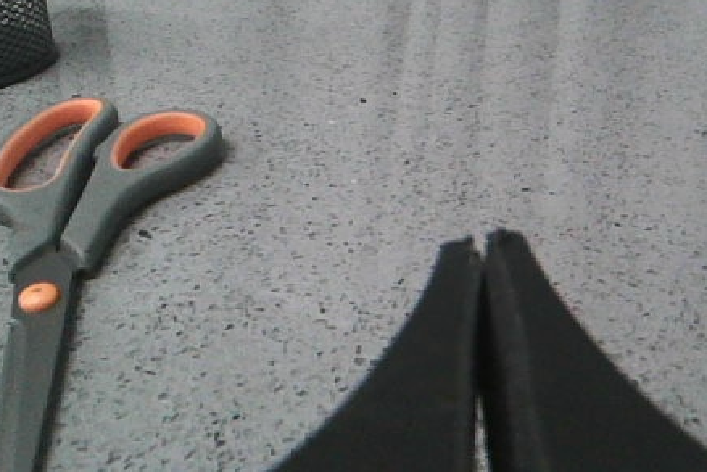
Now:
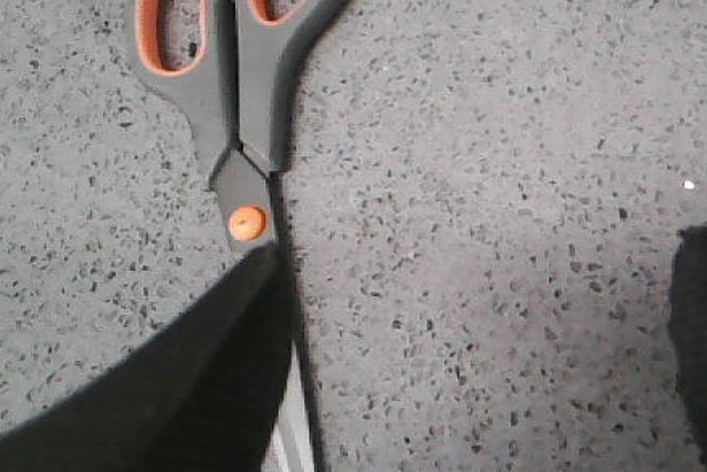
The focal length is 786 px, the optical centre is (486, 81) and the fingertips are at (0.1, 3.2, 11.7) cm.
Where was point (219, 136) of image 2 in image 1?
[42, 232]
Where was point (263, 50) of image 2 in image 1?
[111, 184]
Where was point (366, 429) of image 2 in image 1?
out of view
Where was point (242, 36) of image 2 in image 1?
[94, 176]
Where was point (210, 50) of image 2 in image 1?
[59, 179]
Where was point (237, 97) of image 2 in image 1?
[71, 212]
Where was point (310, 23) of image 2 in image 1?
[161, 174]
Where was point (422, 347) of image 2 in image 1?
[185, 415]
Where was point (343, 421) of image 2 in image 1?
out of view
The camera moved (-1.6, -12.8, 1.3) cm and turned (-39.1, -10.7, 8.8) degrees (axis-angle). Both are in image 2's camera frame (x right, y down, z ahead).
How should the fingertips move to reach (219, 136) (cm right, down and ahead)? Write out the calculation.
Match in image 1: (42, 232)
Lens distortion: small
Without the rotation = (42, 232) rotated by (39.1, 10.7, -8.8) degrees = (181, -269)
Disparity in y = -269 − 136 = -405 px
Pixels from centre = -269 − 81 = -350 px
Depth = (focal length × move down − pixels from centre × move ahead) / disparity = (786 × (-12.8) − (-350) × 1.3) / (-405) = (-10060.8 − (-455)) / (-405) = -9605.8 / (-405) = 23.7 cm
Right of the camera = (x − centre x) × depth / focal length = (219 − 486) × 23.7 / 786 = -8.1 cm
Down from the camera = (y − centre y) × depth / focal length = (136 − 81) × 23.7 / 786 = 1.7 cm
Offset = (right, down, depth) − fingertips = (-8.1, 1.7, 23.7) − (0.1, 3.2, 11.7) = (-8.2, -1.5, 12.0) cm
Is that point where the fingertips would close? no
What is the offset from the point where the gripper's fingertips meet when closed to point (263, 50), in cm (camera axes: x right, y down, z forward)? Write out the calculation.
Match in image 1: (111, 184)
Lens distortion: small
Without the rotation = (111, 184) rotated by (39.1, 10.7, -8.8) degrees = (223, -334)
Disparity in y = -334 − 50 = -384 px
Pixels from centre = -334 − 81 = -415 px
Depth = (focal length × move down − pixels from centre × move ahead) / disparity = (786 × (-12.8) − (-415) × 1.3) / (-384) = (-10060.8 − (-539.5)) / (-384) = -9521.3 / (-384) = 24.8 cm
Right of the camera = (x − centre x) × depth / focal length = (263 − 486) × 24.8 / 786 = -7.0 cm
Down from the camera = (y − centre y) × depth / focal length = (50 − 81) × 24.8 / 786 = -1.0 cm
Offset = (right, down, depth) − fingertips = (-7.0, -1.0, 24.8) − (0.1, 3.2, 11.7) = (-7.1, -4.2, 13.1) cm
Is that point where the fingertips would close? no
